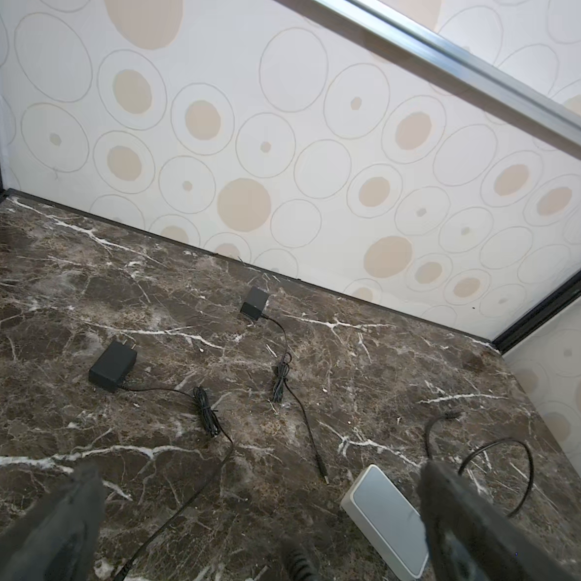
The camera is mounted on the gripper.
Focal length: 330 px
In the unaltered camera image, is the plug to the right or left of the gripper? Right
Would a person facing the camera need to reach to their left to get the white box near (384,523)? Yes
